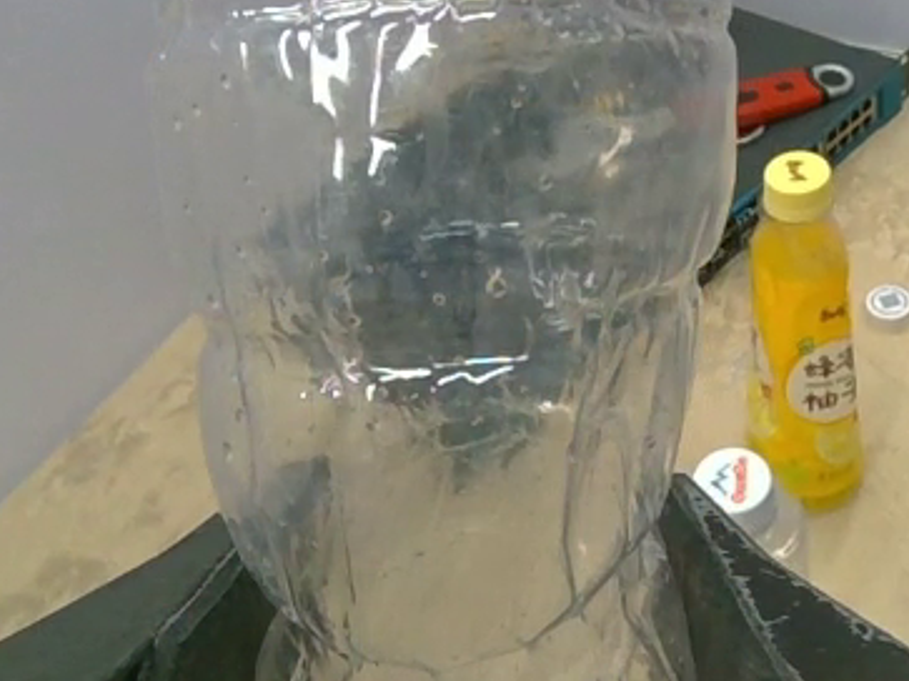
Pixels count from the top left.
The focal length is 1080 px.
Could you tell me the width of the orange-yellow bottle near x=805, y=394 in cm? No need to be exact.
5cm.
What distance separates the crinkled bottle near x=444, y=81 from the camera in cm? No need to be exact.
9cm.
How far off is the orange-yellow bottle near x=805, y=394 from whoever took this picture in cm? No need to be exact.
54cm.
